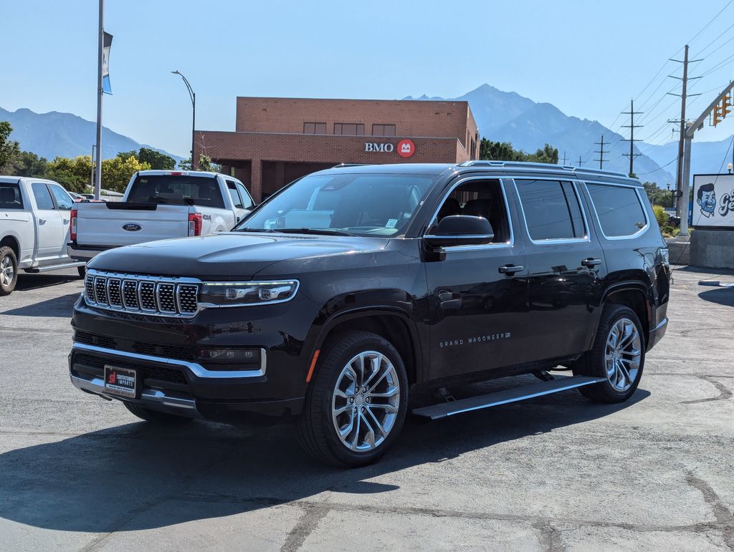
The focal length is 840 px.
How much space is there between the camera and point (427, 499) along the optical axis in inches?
187

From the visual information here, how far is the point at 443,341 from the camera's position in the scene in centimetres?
570

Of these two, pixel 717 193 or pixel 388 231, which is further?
pixel 717 193

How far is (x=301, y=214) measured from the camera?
630 cm

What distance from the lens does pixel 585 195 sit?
289 inches

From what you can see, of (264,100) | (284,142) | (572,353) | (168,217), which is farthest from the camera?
(264,100)

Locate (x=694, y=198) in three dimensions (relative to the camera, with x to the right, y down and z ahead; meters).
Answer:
(13.00, -3.07, 33.44)

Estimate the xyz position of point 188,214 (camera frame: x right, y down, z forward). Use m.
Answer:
(-2.68, -0.92, 12.62)

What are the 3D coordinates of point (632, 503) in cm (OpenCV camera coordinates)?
(150, 129, 477)

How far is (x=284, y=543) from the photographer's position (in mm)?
4051

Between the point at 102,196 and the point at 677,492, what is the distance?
5248 cm

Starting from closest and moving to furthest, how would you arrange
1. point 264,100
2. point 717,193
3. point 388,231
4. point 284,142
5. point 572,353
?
point 388,231 < point 572,353 < point 717,193 < point 284,142 < point 264,100

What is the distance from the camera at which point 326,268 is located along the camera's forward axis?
5.04 m

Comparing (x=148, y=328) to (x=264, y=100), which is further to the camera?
(x=264, y=100)

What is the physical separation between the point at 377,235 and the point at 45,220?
11384mm

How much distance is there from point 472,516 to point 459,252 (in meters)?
2.03

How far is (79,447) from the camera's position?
5.67m

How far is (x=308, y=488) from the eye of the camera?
193 inches

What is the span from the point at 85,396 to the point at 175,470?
90.5 inches

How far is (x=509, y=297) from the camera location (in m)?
6.20

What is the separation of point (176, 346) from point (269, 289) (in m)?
0.62

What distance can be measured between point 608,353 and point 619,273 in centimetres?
71
